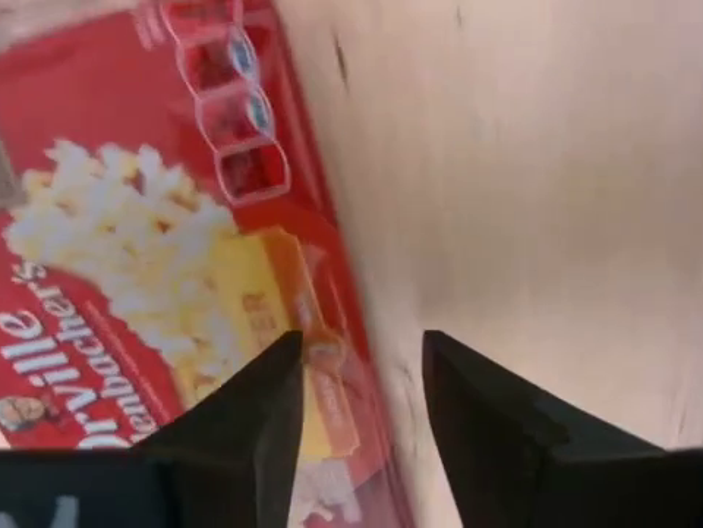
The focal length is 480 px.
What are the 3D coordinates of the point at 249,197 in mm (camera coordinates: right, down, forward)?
(-22, -14, 99)

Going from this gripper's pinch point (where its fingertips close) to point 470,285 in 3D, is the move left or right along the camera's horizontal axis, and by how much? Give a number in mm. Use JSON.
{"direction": "right", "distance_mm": 23}

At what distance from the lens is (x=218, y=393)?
0.238ft

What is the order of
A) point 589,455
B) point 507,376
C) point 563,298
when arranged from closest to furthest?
1. point 589,455
2. point 507,376
3. point 563,298

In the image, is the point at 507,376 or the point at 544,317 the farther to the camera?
the point at 544,317

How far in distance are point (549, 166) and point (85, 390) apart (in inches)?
4.59

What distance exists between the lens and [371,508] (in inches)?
5.10

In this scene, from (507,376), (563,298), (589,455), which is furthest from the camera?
(563,298)

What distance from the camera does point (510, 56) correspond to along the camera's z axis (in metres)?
0.092

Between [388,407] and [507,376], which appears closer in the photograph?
[507,376]

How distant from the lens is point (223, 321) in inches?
4.09

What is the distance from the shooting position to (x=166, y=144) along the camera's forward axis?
0.095 metres

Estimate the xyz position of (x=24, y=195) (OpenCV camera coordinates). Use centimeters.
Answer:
(-7.2, -1.5, 10.0)

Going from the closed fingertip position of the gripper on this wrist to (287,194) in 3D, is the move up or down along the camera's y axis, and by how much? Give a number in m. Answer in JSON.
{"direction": "up", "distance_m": 0.034}

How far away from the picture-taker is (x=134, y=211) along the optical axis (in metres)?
0.100

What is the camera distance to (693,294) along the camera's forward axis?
0.107 m

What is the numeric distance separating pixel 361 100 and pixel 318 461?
0.292 ft

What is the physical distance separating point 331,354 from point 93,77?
0.078 meters

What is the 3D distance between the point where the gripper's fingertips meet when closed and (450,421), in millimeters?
28

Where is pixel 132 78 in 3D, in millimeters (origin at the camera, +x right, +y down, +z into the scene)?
(-44, -37, 91)

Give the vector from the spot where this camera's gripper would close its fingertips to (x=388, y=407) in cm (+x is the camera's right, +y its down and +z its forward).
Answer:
(0.6, 1.8, 1.2)

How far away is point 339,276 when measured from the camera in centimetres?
10.7

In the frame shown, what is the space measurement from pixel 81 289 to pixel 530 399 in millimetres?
93

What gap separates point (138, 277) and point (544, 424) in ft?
0.270

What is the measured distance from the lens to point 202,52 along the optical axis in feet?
0.293

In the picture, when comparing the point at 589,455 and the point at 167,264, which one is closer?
the point at 589,455

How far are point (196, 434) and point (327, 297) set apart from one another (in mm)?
52
